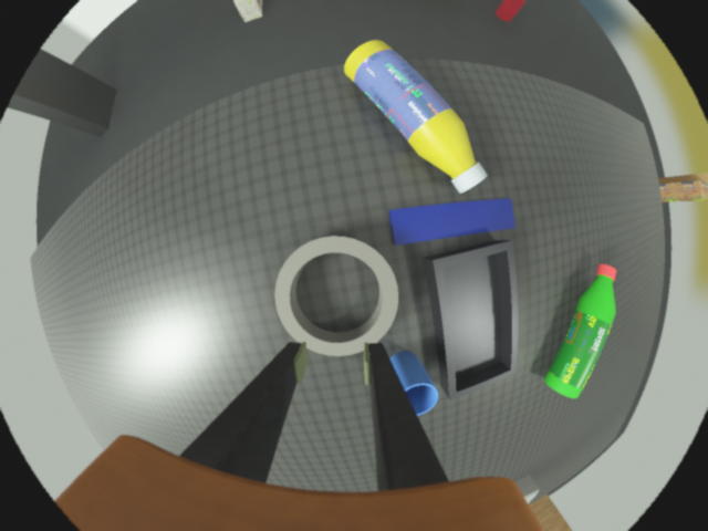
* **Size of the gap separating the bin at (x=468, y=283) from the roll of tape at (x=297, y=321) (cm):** 3.2 cm
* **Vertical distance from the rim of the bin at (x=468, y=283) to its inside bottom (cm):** 2.1 cm
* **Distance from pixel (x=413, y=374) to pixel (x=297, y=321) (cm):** 10.5 cm
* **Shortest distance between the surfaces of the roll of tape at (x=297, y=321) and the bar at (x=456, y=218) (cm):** 1.6 cm
